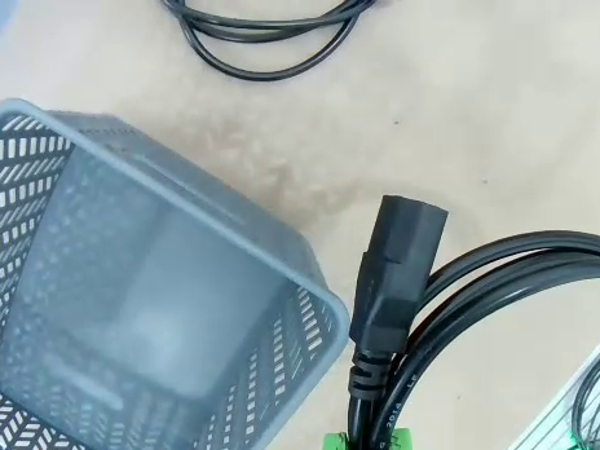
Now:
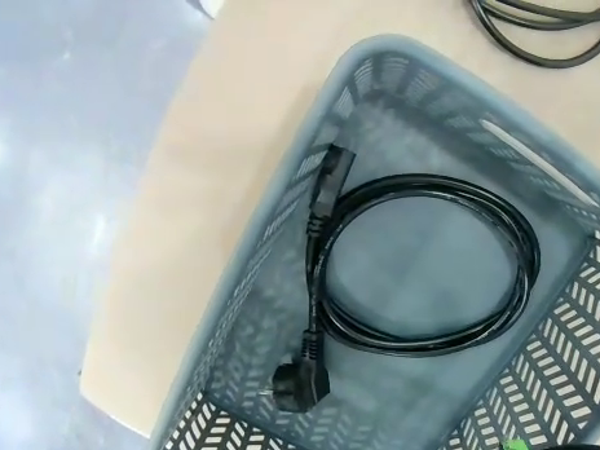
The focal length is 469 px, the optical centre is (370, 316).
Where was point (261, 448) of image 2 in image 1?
[34, 435]
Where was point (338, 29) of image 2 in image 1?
[73, 63]
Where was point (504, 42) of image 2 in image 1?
[214, 62]
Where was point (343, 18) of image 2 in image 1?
[77, 53]
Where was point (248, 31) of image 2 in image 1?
[9, 71]
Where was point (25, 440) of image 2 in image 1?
out of view
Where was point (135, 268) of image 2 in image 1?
out of view
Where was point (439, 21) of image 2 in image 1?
[156, 47]
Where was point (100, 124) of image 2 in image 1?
out of view
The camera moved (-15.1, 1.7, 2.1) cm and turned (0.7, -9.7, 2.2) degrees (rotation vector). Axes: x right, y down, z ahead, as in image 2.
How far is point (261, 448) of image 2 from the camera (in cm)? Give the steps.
Match in image 1: (34, 435)
Lens distortion: too large to triangulate
Depth ≈ 36.2 cm
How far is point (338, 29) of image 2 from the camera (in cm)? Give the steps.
Match in image 1: (73, 63)
Lens distortion: too large to triangulate
Depth ≈ 26.1 cm
